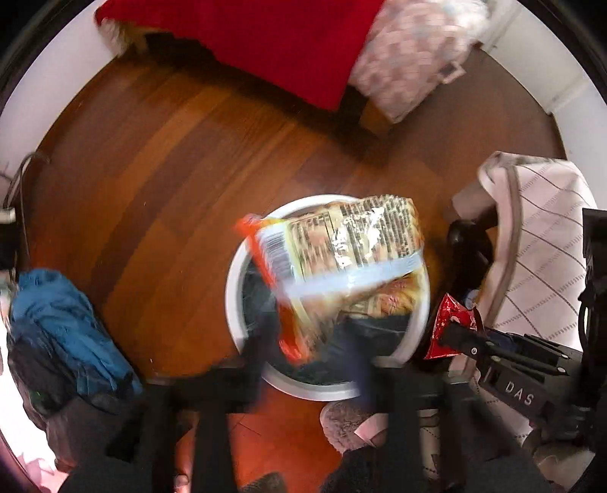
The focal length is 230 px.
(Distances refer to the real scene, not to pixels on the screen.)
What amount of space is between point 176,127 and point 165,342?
0.616 meters

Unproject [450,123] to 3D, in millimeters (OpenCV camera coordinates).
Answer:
(552, -511, 647)

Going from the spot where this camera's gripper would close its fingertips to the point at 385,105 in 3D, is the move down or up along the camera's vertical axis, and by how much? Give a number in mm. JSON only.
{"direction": "up", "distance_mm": 352}

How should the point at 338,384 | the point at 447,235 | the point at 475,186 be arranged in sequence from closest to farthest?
the point at 338,384 < the point at 475,186 < the point at 447,235

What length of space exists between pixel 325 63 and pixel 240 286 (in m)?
0.488

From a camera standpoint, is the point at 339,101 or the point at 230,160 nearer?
the point at 339,101

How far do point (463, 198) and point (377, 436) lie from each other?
0.591 m

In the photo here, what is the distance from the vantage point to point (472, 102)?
699 millimetres

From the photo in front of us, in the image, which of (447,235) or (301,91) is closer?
(301,91)

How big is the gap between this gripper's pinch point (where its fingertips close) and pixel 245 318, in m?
0.150

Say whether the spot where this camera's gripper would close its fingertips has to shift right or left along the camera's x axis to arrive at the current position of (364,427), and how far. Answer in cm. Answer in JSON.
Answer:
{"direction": "right", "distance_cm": 8.4}

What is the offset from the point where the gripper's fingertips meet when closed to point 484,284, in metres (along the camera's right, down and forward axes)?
(0.307, 0.012, 0.179)

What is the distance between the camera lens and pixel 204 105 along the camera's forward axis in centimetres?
57.1

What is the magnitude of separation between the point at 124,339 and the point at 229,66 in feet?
3.130

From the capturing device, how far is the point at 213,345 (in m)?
0.474

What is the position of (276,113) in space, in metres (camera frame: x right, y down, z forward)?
(-0.084, -0.417, 0.580)

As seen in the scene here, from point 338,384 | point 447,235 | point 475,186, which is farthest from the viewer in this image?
point 447,235

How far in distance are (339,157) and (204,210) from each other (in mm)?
369

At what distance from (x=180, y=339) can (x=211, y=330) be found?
8.6 centimetres

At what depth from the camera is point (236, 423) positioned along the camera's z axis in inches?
17.55

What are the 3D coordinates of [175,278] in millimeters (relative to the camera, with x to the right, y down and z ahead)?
(-309, 49, 489)

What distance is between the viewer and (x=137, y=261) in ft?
1.592

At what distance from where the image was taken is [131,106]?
0.558m

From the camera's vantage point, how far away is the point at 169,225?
0.508 metres

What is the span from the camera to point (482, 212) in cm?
46.1

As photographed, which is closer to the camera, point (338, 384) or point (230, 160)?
point (338, 384)

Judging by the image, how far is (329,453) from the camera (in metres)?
0.449
